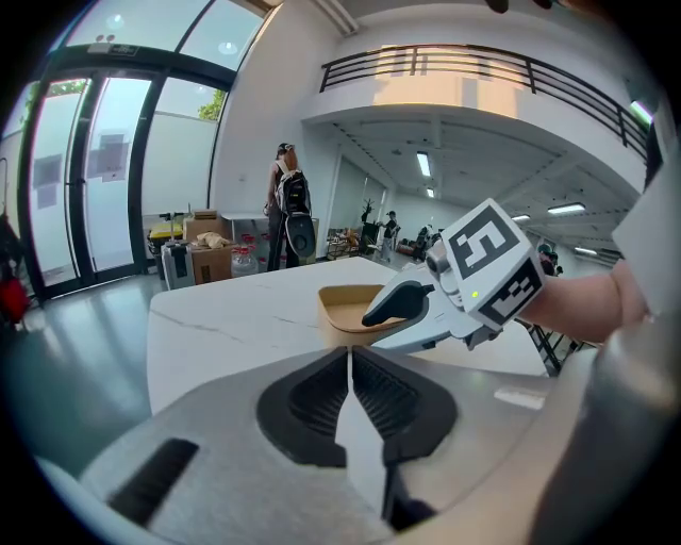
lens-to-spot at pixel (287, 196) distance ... 1.38 m.
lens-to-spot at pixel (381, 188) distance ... 4.72 m.
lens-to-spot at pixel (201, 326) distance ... 0.19 m.
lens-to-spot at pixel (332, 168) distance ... 3.03 m.
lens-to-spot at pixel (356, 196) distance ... 4.19 m.
